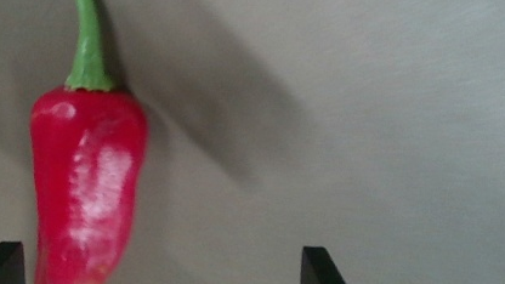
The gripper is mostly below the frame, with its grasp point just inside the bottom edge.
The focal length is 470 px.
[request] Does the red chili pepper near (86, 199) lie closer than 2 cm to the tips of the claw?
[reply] no
